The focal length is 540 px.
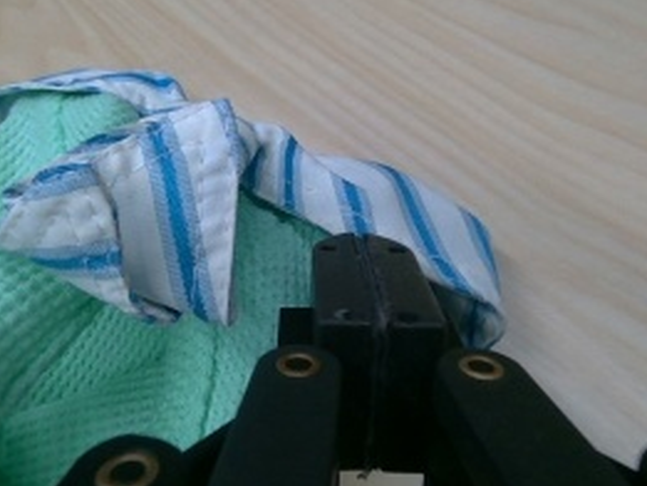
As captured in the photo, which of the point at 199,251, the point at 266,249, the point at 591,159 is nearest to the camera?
the point at 199,251

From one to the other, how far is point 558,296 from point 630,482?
0.082m

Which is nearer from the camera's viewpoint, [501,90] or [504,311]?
[504,311]

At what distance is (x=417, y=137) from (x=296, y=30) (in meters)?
0.062

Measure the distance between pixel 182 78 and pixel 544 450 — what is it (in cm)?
15.9

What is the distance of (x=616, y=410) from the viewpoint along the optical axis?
0.119m

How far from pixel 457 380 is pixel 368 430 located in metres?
0.016

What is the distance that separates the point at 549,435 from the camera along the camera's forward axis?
0.058m

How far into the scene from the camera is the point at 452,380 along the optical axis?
0.222ft

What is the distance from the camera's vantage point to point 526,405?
63 mm

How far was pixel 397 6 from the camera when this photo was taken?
0.187m

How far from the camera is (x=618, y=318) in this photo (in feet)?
0.422

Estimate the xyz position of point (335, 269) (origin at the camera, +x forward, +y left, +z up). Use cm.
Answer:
(8.7, -0.2, -0.4)

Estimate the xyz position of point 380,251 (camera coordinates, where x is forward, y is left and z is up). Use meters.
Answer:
(0.093, -0.010, -0.001)

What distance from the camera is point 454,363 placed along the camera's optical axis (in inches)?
2.79

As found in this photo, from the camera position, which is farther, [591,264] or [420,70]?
[420,70]

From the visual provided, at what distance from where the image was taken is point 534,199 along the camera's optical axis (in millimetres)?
146

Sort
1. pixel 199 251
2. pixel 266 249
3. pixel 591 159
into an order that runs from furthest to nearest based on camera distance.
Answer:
pixel 591 159, pixel 266 249, pixel 199 251

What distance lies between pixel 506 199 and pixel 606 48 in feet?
0.223

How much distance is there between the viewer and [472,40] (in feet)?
0.578

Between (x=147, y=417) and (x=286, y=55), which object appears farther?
(x=286, y=55)

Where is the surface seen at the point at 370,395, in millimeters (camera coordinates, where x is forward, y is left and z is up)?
(75, -6, -21)

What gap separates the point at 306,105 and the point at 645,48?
0.107 meters
